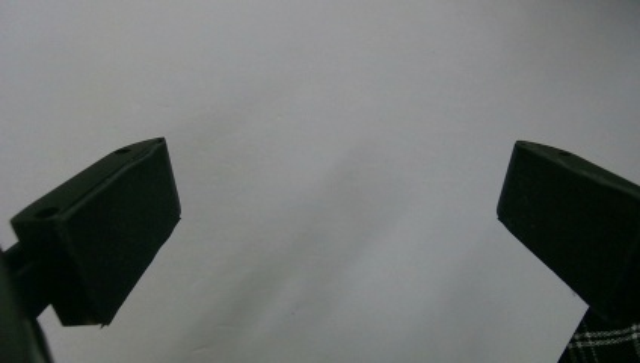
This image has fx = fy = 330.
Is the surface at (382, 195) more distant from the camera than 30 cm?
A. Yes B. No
B
